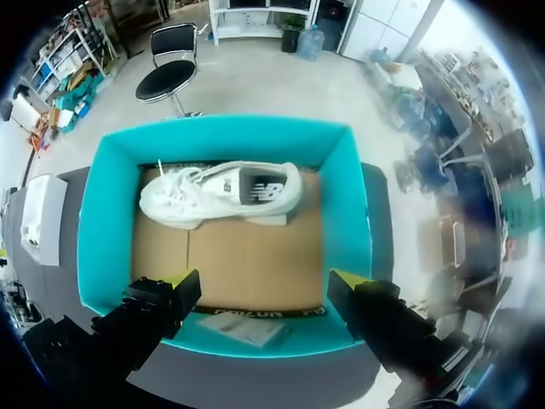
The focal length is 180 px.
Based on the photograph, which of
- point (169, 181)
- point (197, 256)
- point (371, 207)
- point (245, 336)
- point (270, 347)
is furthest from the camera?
point (371, 207)

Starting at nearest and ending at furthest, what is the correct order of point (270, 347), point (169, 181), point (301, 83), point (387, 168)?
1. point (270, 347)
2. point (169, 181)
3. point (387, 168)
4. point (301, 83)

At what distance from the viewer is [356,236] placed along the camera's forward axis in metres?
0.205

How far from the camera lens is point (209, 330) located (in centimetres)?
18.9

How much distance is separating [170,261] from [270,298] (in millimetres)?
200

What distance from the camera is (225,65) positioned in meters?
1.451

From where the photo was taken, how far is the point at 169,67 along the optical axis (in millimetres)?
720

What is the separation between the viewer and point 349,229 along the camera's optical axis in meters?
0.224

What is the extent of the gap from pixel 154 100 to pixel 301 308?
3.531 ft

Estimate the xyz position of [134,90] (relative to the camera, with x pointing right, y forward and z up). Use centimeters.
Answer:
(-159.2, 136.5, 138.8)

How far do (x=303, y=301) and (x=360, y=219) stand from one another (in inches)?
7.58

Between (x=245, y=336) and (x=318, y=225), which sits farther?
(x=318, y=225)

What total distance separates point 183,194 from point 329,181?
238 mm

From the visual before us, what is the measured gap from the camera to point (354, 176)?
0.689ft

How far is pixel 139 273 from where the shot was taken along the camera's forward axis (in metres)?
0.285

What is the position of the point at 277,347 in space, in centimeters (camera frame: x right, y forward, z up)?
(1.2, 15.9, -16.0)

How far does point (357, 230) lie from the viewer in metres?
0.203

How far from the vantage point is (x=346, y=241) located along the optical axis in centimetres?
23.1

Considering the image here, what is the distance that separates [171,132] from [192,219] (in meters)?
0.138

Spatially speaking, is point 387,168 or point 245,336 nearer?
point 245,336

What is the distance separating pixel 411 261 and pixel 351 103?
153.2 centimetres

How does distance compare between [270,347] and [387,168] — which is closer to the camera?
[270,347]

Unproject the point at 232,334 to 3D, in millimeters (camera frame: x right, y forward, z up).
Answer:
(-45, 185, -163)
